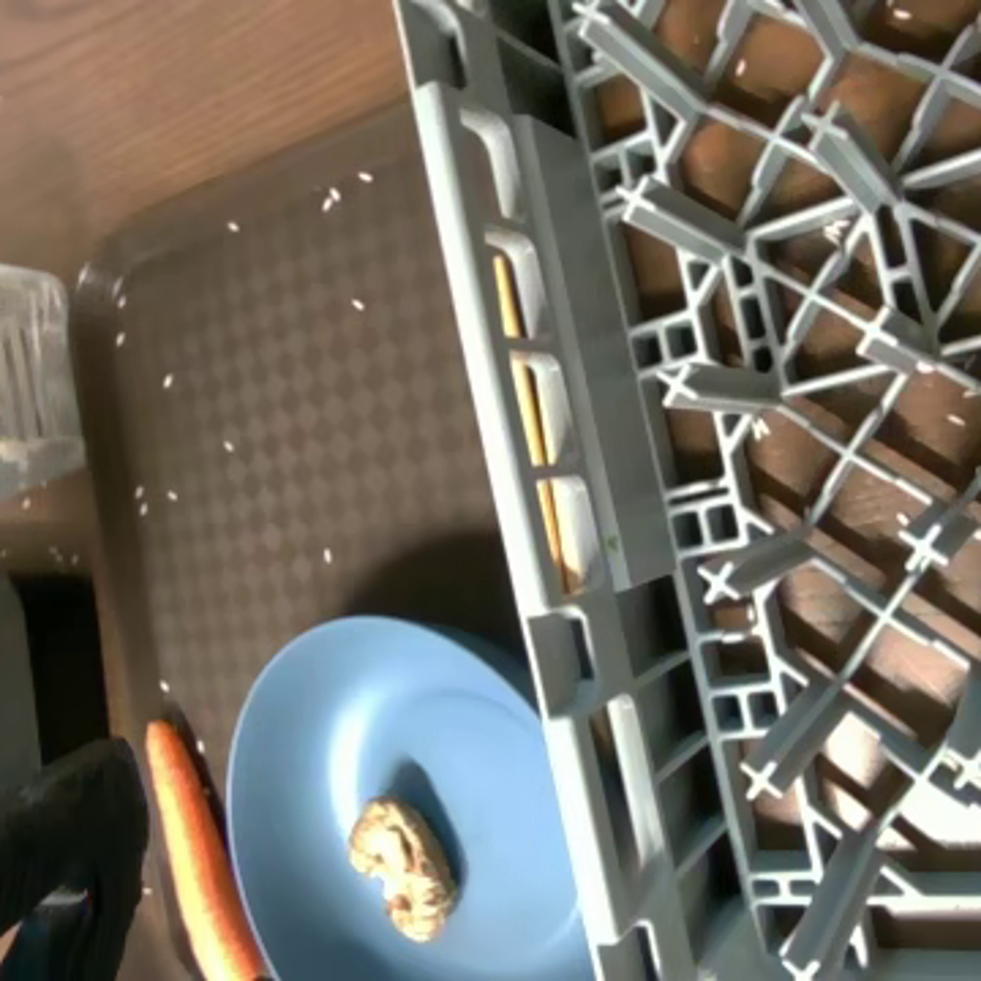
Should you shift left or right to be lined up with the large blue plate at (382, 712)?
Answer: left
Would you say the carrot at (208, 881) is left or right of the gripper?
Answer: left
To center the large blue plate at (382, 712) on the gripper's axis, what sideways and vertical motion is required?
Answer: left: 0.103 meters, then down: 0.186 meters
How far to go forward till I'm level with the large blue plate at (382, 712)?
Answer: 0.246 meters
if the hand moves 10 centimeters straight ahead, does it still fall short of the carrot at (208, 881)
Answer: yes
